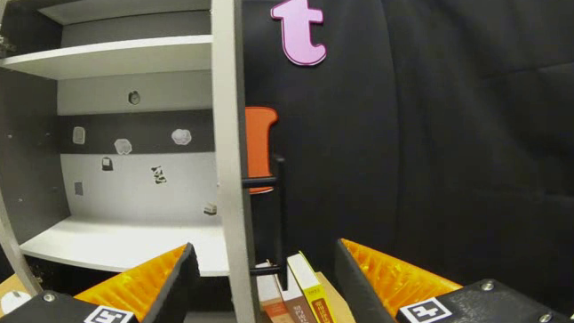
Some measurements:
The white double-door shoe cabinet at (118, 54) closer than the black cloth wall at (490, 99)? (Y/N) Y.
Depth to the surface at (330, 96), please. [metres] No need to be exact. I'd estimate 1.05 metres.
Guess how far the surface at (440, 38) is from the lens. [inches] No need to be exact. That's 34 inches.
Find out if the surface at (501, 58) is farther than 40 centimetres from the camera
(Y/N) Y.
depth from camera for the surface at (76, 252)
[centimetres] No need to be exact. It's 48 centimetres away.
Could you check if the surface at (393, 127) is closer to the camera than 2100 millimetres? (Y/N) Y.
